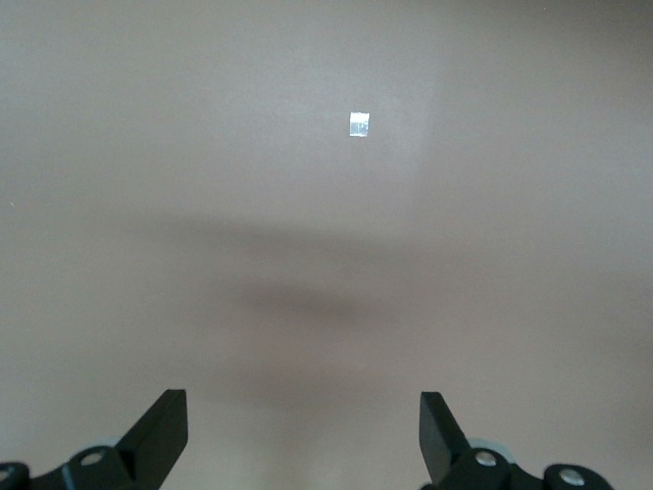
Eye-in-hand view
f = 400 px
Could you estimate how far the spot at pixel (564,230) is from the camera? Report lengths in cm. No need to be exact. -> 56 cm
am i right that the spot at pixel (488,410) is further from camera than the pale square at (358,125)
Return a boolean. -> true
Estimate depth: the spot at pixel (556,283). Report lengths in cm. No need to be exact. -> 58 cm
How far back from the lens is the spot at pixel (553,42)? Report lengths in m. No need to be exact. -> 0.50 m
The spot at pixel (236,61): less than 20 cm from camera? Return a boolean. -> false
